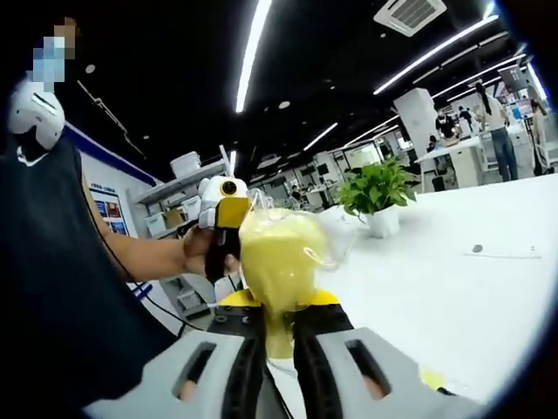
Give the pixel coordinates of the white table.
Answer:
[453, 288]

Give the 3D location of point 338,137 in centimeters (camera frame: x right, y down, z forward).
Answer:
(195.2, -229.1, 565.0)

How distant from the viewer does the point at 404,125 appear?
165.52 inches

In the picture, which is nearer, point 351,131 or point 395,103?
point 395,103

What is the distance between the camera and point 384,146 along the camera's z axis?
4863 millimetres

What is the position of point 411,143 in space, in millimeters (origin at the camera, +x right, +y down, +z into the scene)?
(3912, -1852, 4212)

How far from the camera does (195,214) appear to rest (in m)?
2.102

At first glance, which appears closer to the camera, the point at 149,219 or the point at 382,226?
the point at 382,226

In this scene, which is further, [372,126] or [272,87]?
[372,126]

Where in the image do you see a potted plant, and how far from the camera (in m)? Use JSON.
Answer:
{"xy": [377, 194], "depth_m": 0.629}

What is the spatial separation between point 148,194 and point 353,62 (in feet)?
12.525

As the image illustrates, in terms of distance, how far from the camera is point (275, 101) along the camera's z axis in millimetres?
3071

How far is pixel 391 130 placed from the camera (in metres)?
4.771

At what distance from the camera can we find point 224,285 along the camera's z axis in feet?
4.070

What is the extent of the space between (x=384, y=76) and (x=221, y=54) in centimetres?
335.8

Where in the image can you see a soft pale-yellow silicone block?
(277, 253)

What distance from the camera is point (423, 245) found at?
0.477 metres

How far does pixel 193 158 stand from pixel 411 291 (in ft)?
8.708

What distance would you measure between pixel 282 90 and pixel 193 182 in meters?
2.165

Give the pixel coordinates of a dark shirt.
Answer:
[61,288]

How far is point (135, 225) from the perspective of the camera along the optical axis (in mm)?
1903
